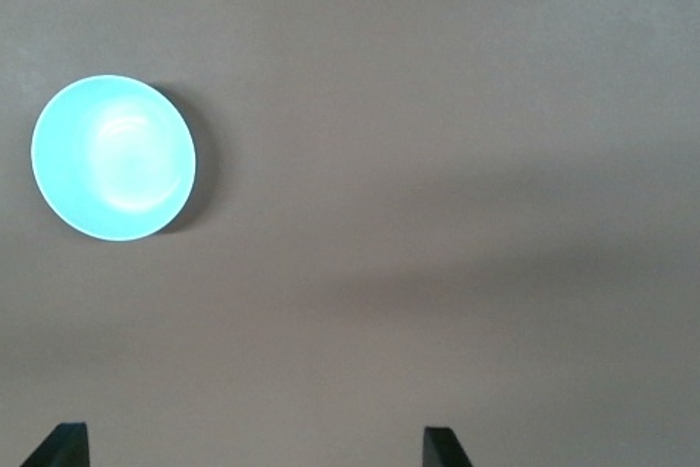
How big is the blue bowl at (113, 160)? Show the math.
Physical size ~ 12.2 cm
Edges: (112, 75), (112, 240)
Size in pixels = 240 - 75 = 165 px
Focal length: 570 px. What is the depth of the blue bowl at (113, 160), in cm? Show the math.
Distance from the camera = focal length * physical size / size in pixels = 570 * 12.2 / 165 = 42.1 cm
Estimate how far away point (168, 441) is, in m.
0.507
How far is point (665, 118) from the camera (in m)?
0.445
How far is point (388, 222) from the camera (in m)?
0.465
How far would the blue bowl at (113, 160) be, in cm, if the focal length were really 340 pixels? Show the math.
Distance from the camera = focal length * physical size / size in pixels = 340 * 12.2 / 165 = 25.1 cm
